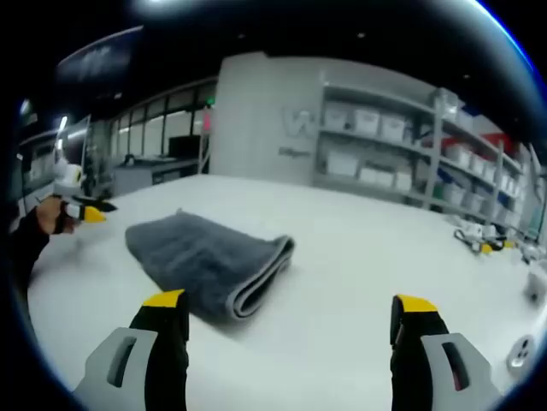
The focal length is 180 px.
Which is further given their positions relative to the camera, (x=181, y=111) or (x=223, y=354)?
(x=181, y=111)

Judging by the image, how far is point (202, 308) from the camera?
17.2cm

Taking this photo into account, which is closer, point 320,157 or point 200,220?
point 200,220

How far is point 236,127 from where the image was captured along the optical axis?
2550 millimetres

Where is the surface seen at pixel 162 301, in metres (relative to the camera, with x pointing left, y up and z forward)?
(0.069, -0.050, 0.077)

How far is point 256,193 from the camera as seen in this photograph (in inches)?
30.86

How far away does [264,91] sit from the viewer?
2332mm

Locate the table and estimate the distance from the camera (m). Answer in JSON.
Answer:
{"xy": [360, 257], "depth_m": 0.358}

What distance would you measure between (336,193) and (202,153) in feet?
7.919

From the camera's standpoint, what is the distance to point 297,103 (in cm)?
233.1

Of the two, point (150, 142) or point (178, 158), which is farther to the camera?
point (150, 142)

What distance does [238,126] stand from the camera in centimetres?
254.4

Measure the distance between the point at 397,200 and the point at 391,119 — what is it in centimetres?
127.0

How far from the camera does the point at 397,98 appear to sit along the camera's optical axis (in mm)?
1488

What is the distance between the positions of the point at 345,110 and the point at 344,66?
0.784 m

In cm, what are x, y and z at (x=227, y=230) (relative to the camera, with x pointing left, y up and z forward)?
(11.2, -3.4, 35.1)

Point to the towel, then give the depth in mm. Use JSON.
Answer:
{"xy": [209, 261], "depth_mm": 240}

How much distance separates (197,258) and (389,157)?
277.7 cm

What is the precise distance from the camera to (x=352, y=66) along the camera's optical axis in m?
1.925
